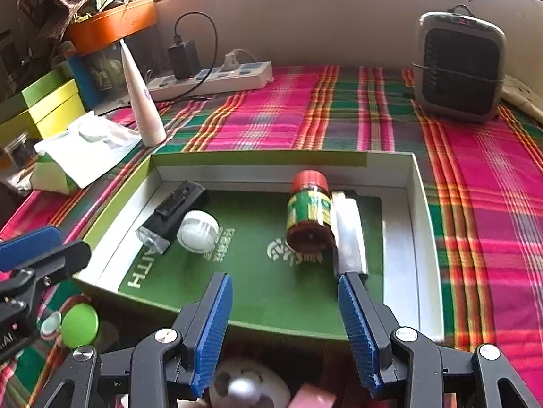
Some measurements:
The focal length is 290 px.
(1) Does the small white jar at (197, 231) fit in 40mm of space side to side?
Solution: Yes
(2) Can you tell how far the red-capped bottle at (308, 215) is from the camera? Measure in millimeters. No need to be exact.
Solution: 181
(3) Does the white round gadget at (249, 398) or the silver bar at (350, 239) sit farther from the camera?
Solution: silver bar
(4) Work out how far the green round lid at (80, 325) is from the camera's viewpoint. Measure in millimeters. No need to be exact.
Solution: 140
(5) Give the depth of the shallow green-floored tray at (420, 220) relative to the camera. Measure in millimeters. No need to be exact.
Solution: 180
